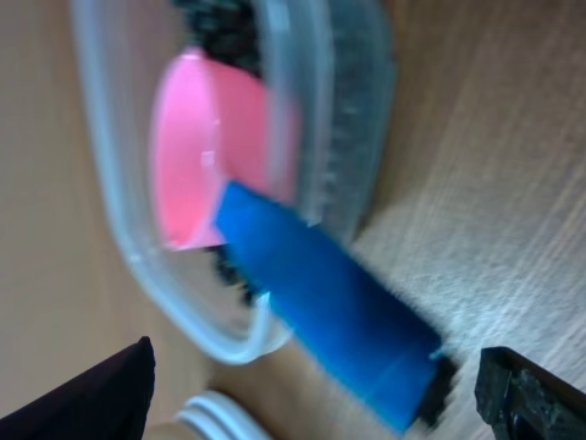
How far back from the lens is the spot at pixel <430, 126>? 14.8 centimeters
How far back from the lens is the spot at pixel <537, 414>? 7.1 centimeters
How far back from the lens is the spot at pixel <545, 341>? 14.1 centimeters
